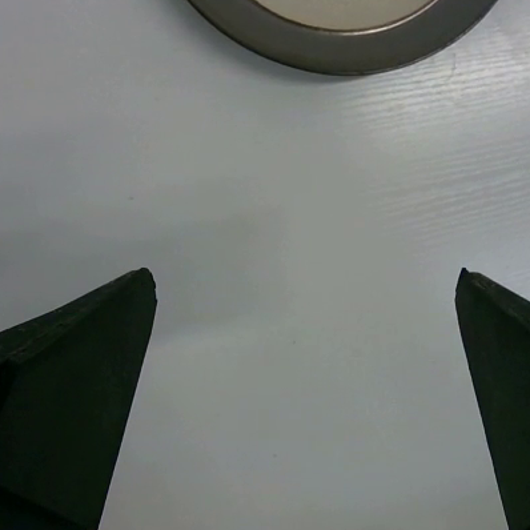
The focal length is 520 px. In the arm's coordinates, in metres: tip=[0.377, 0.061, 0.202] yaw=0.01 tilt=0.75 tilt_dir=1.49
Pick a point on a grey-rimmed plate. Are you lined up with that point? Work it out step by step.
Grey-rimmed plate: pixel (389, 47)
Going straight down, the gripper lands at: (292, 208)
Error right in the image ≈ 0.057 m
Error up in the image ≈ 0.096 m
Image right, in the arm's axes = (cos(yaw), sin(yaw)) = (cos(0.01), sin(0.01)) = (1.000, 0.010)
Image up, in the arm's axes = (-sin(yaw), cos(yaw)) = (-0.010, 1.000)
Move = error right × image right + error up × image up = 0.057 × (1.000, 0.010) + 0.096 × (-0.010, 1.000) = (0.056, 0.097) m
Goal = tip + move = (0.377, 0.061) + (0.056, 0.097) = (0.433, 0.158) m
Distance to move = √(0.056² + 0.097²) = 0.112 m
Lined up (within 0.02 m)? 0.112 ≥ 0.02, so no
